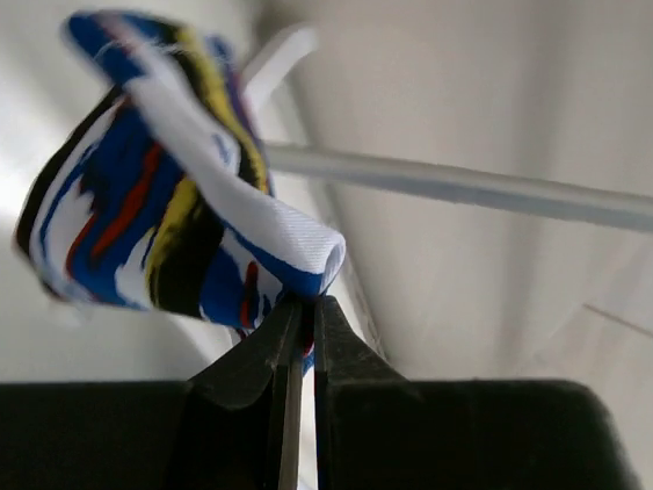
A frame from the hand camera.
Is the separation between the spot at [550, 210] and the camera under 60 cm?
Yes.
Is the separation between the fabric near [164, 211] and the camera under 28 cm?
Yes.
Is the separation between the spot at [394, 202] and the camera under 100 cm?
Yes.
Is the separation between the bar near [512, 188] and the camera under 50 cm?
Yes.
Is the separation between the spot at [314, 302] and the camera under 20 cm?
Yes.
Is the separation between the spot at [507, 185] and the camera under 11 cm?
No.
